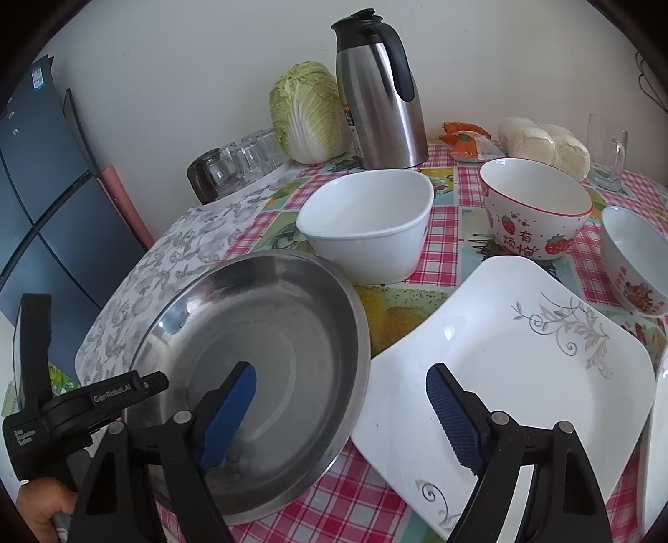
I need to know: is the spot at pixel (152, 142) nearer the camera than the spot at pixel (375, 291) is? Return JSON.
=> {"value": false}
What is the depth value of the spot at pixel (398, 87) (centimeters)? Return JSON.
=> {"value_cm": 23.8}
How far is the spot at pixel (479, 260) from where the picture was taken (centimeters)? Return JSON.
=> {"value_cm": 19.9}
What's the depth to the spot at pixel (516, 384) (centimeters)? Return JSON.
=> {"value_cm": 12.1}
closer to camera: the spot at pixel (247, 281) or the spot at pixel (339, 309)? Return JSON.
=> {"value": "spot at pixel (339, 309)"}
